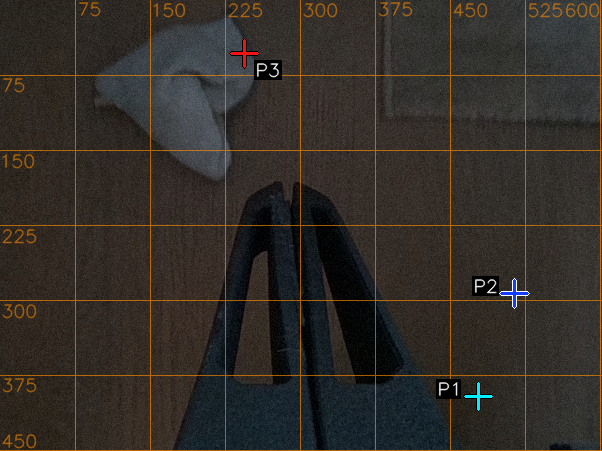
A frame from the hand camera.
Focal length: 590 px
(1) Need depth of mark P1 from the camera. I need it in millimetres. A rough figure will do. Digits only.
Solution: 633
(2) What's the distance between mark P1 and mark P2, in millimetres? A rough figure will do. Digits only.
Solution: 113
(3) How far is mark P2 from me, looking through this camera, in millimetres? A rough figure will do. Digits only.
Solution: 637
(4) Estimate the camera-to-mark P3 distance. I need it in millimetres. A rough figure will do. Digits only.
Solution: 594
